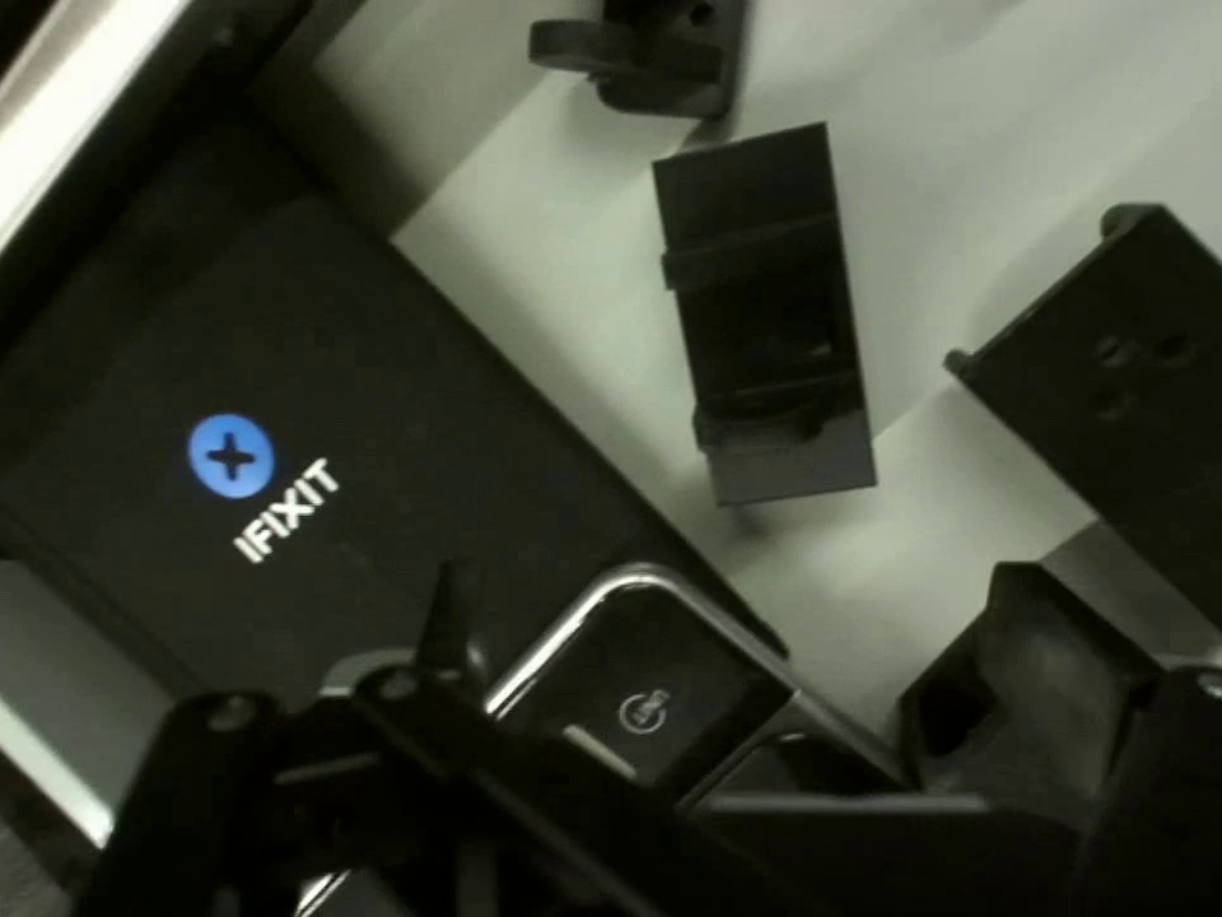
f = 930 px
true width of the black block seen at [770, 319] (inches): 1.4
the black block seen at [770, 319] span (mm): 75
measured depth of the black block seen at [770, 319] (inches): 7.6
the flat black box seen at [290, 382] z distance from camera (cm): 21.8
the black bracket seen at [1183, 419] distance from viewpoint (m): 0.172
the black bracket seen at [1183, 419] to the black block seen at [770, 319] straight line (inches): 3.0
